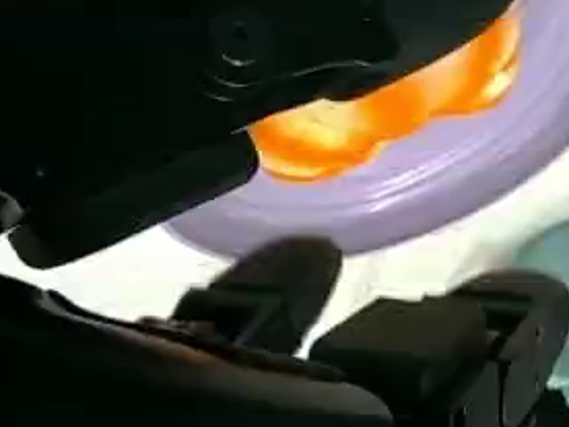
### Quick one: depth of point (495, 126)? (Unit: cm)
34.3 centimetres.

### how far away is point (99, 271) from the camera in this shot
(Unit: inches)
14.0 inches.

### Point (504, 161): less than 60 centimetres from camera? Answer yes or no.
Yes.

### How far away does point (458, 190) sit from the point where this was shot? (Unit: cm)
35.9 centimetres.

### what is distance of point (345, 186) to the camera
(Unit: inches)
13.8 inches.

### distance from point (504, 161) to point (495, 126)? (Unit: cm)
1.7 centimetres.

